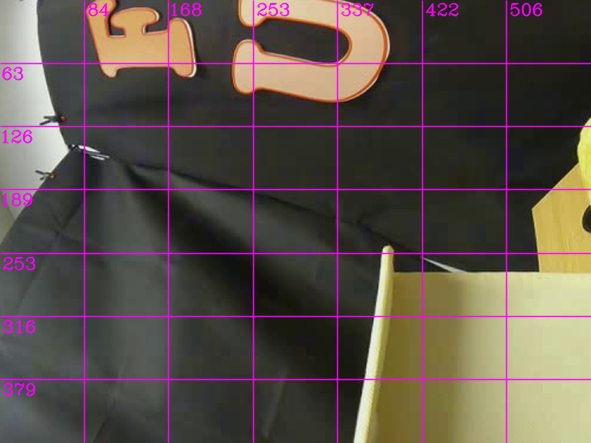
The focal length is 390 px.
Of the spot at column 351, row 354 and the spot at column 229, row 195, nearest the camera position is the spot at column 351, row 354.
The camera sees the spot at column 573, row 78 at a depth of 47 cm.
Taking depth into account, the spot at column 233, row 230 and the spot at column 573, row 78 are 81 cm apart.
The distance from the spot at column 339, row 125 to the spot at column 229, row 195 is 35 cm.
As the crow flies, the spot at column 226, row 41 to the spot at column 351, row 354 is 79 cm.
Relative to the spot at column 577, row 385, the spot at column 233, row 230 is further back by 78 cm.
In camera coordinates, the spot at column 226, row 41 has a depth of 69 cm.
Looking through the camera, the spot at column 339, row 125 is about 77 cm away.
